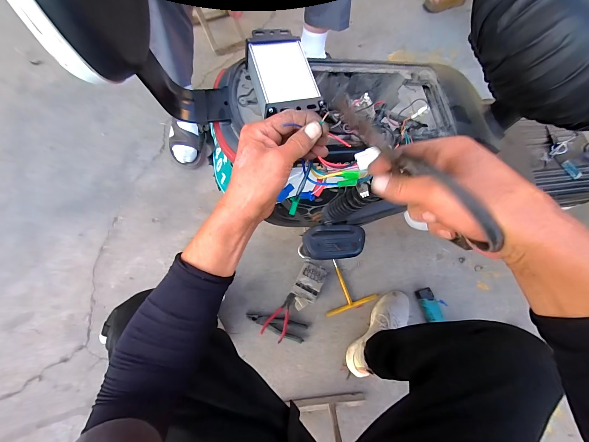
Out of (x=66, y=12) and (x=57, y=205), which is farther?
(x=57, y=205)

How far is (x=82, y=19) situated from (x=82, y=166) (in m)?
0.96

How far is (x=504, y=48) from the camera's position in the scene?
28.8 cm

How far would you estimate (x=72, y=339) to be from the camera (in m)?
0.76

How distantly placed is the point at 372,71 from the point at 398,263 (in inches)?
24.50

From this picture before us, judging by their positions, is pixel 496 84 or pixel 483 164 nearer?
pixel 483 164

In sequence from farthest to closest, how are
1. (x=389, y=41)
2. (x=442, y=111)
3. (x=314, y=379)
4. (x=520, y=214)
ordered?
(x=389, y=41), (x=314, y=379), (x=442, y=111), (x=520, y=214)

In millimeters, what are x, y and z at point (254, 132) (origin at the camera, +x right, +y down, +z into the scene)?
(-40, -89, 267)

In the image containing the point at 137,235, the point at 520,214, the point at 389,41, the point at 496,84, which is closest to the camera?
the point at 520,214

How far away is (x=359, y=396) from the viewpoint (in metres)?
0.75

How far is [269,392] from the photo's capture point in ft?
1.52

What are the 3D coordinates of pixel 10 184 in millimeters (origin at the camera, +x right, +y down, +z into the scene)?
(-952, -121, 891)

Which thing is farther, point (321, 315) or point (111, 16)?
point (321, 315)

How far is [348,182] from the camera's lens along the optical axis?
12.84 inches

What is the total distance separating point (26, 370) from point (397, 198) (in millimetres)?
1047

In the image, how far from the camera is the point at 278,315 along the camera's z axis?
812 mm

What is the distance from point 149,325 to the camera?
26.6 cm

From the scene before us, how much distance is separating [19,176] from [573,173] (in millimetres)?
1628

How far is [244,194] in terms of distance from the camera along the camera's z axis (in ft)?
0.86

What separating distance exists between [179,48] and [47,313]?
85.4cm

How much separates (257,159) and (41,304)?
0.97 metres

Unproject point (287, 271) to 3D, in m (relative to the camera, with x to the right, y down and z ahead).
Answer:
(-0.023, 0.165, 0.869)

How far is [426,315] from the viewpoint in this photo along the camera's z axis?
0.83m
